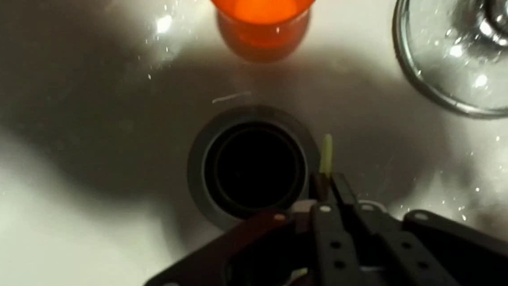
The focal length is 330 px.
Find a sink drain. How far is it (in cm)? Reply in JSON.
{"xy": [254, 154], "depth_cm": 27.8}
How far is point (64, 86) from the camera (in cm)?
27.2
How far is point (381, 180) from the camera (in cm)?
27.1
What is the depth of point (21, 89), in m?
0.272
